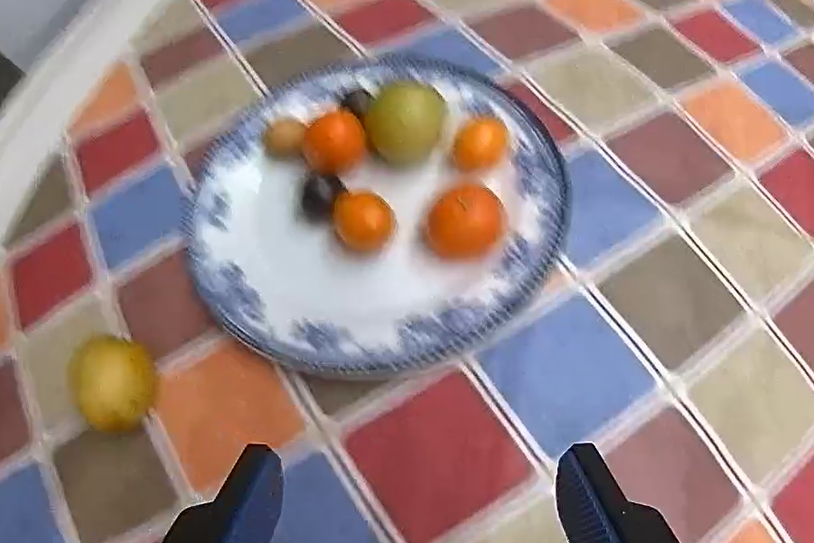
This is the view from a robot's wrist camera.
In the camera image, is it false that the green apple isn't on the yellow fruit seen at (111, 383)'s left?
No
If this picture were rotated 180 degrees, would the green apple end up to the right or left of the yellow fruit seen at (111, 383)?
Left
With a gradient filter shading the upper part of the frame, which of the green apple or the yellow fruit seen at (111, 383) receives heavier shading?
The green apple
In an unaltered print of this photo, which half, left or right, should you tell a friend to check for the part of the blue-and-white plate seen at (267, 279)?
Left
Which is safer from a crop that removes the top part of the photo, the green apple or the yellow fruit seen at (111, 383)?
The yellow fruit
